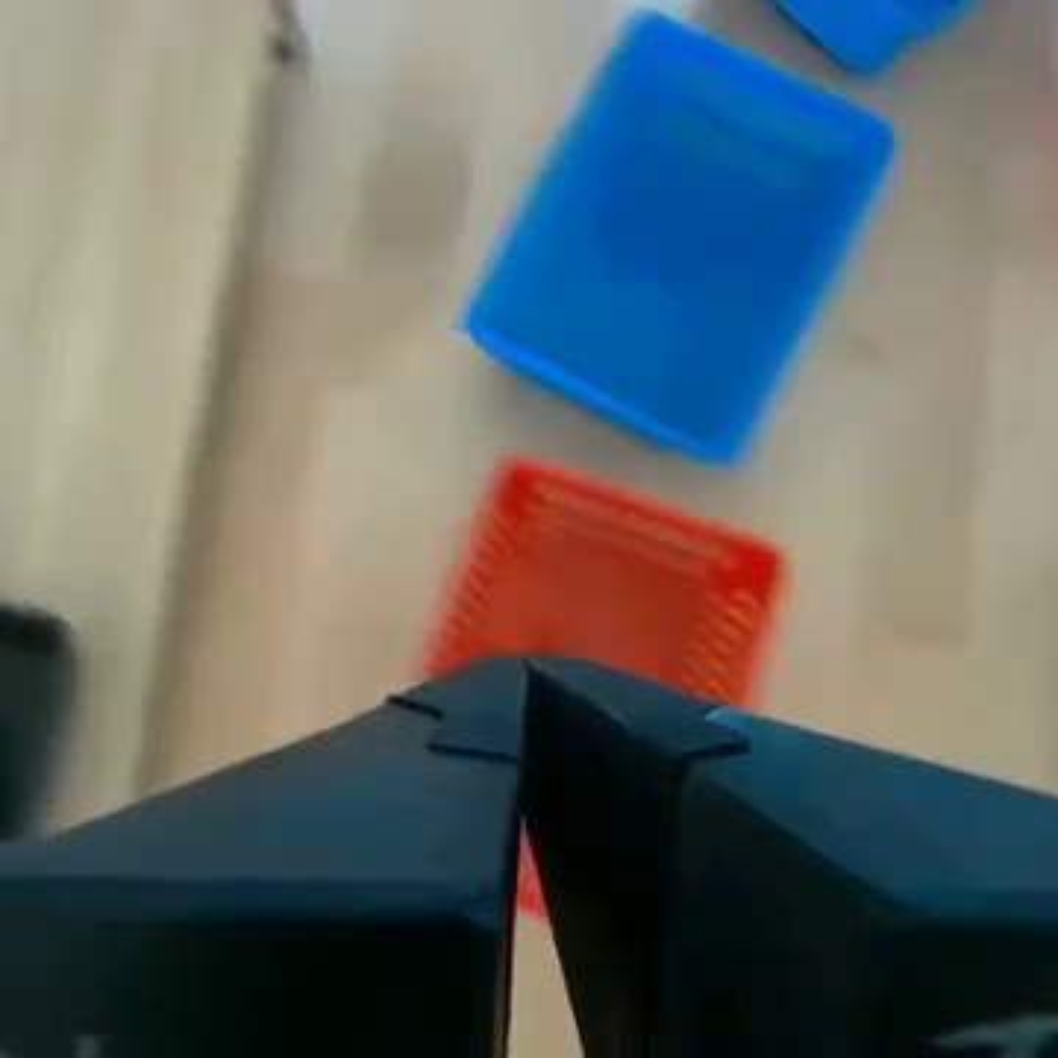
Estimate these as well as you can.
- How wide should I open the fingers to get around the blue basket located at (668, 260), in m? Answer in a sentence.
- For the blue basket located at (668, 260), the width is 0.130 meters.
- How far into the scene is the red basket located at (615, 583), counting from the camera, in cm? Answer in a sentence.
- The distance from the camera to the red basket located at (615, 583) is 40.9 centimeters.
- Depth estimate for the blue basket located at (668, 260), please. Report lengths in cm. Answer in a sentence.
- The estimated depth of the blue basket located at (668, 260) from the camera is 43.0 centimeters.
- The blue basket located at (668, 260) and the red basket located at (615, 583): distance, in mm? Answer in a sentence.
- The Euclidean distance from the blue basket located at (668, 260) to the red basket located at (615, 583) measures 149 millimeters.
